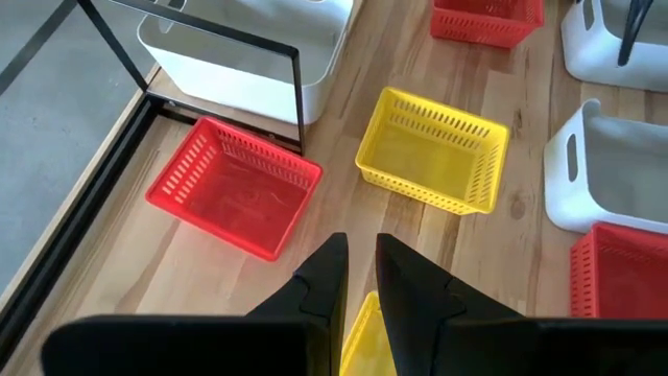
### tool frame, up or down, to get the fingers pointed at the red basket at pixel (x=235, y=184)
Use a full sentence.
In gripper coordinates, the vertical direction toward the red basket at pixel (x=235, y=184) is down.

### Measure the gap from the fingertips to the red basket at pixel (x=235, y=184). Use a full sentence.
Right now, the red basket at pixel (x=235, y=184) is 12.9 in from the gripper tips.

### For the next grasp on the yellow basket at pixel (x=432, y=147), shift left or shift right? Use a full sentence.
With respect to the fingers, the yellow basket at pixel (x=432, y=147) is located on the right.

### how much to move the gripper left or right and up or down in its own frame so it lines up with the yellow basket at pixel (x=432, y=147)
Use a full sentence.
In gripper coordinates, pointing the fingers straight at the yellow basket at pixel (x=432, y=147) calls for a shift of 4.4 in right and 1.6 in down.

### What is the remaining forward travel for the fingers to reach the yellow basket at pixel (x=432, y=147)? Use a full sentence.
Along the gripper's pointing direction, the yellow basket at pixel (x=432, y=147) lies ahead of the fingertips by 13.1 in.

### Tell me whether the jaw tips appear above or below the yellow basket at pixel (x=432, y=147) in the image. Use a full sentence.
In the image, the jaw tips are below the yellow basket at pixel (x=432, y=147).

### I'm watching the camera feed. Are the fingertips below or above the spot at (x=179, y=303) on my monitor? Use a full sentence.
In the picture, the fingertips are above the spot at (x=179, y=303).

